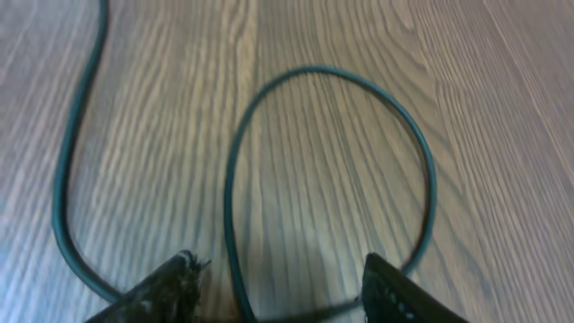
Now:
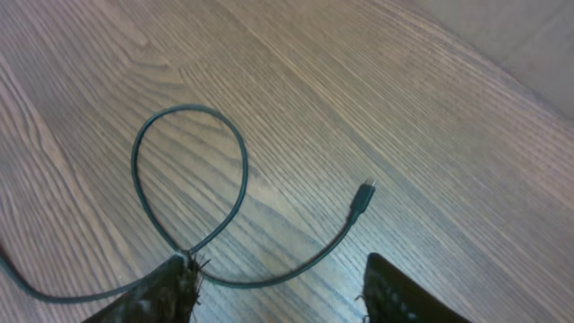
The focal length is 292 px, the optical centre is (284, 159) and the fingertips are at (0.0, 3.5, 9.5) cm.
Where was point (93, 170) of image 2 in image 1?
[279, 119]
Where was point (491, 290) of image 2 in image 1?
out of view
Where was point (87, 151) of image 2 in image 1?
[285, 89]
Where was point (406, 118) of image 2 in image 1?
out of view
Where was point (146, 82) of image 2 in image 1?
[392, 65]
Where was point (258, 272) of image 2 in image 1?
out of view
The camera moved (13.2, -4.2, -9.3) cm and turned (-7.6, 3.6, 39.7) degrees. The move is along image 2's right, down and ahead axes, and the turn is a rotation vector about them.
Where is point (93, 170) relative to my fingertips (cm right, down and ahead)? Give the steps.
In image 1: (279, 119)
Lens distortion: small
With the camera's turn undone = (279, 119) rotated by (7.6, -3.6, -39.7) degrees = (223, 101)
Disparity in x = 223 - 93 = 130 px
Pixels from centre = 223 - 284 = -61 px
Depth = (focal length * move right - pixels from centre * move ahead) / disparity = (292 * 13.2 - (-61) * (-9.3)) / 130 = (3854.4 - 567.3) / 130 = 3287.1 / 130 = 25.3 cm
Right of the camera = (x - centre x) * depth / focal length = (93 - 284) * 25.3 / 292 = -16.5 cm
Down from the camera = (y - centre y) * depth / focal length = (170 - 159) * 25.3 / 292 = 1.0 cm
From the fingertips = (right, down, depth) - fingertips = (-16.5, 1.0, 25.3) - (0.0, 3.5, 9.5) = (-16.5, -2.5, 15.8) cm
Would the fingertips close on that exact spot? no
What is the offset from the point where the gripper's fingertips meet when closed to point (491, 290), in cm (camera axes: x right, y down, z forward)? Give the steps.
In image 1: out of view, so can't triangulate
Depth: about 21.9 cm
Right of the camera: about 15.7 cm
Down from the camera: about 9.9 cm
From the fingertips = (right, down, depth) - fingertips = (15.7, 9.9, 21.9) - (0.0, 3.5, 9.5) = (15.7, 6.4, 12.4) cm
Would the fingertips close on that exact spot? no
